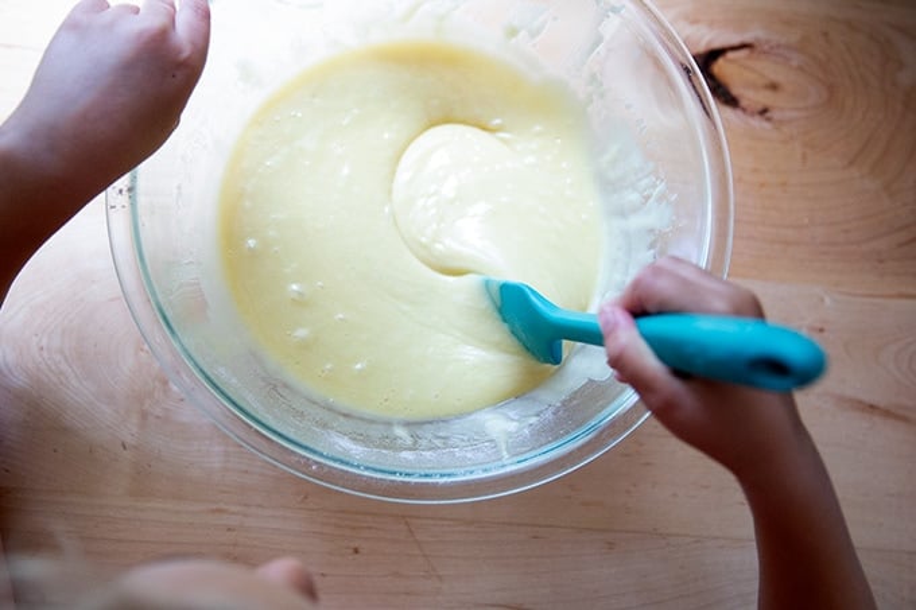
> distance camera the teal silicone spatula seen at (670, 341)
24.4 inches, roughly.
